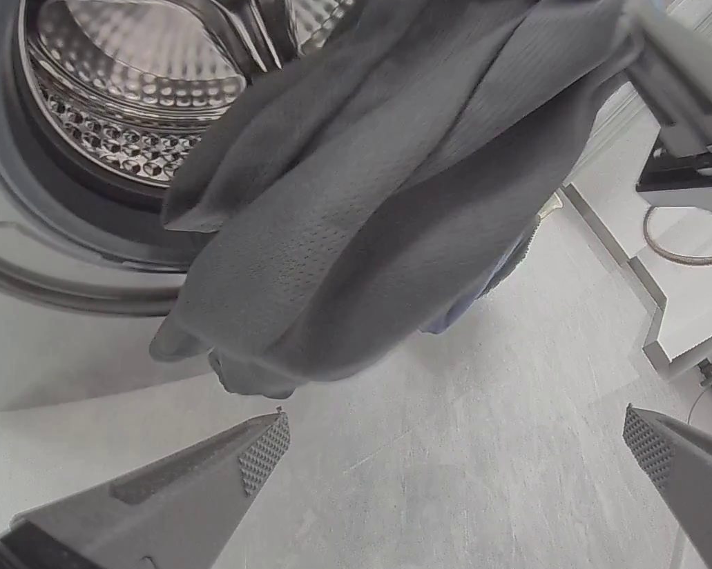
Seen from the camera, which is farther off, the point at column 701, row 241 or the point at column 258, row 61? the point at column 701, row 241
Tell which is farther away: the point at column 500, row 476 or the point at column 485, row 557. the point at column 500, row 476
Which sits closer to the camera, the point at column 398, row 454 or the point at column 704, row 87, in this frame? the point at column 704, row 87
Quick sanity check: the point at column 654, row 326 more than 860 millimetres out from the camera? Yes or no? yes
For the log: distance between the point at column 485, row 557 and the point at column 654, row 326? approx. 1818 millimetres
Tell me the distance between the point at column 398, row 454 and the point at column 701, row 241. approx. 2311 millimetres
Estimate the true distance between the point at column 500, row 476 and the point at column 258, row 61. approx. 882 millimetres
